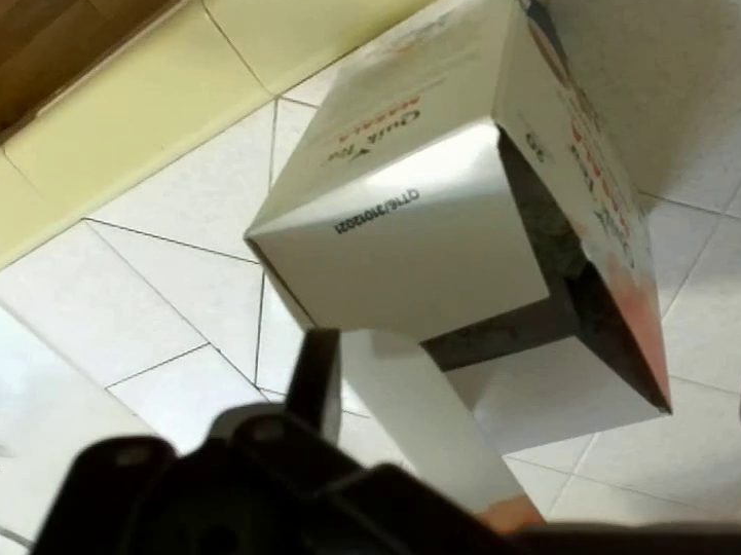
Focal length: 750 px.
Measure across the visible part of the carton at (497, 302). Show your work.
Physical size ≈ 17.8 cm
Edge pixels: (360, 61), (573, 436)
Size in the image = √((573 − 360)² + (436 − 61)²) = 431 px
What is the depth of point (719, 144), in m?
0.332
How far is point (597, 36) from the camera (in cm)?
31.2
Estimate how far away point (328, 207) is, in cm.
23.4
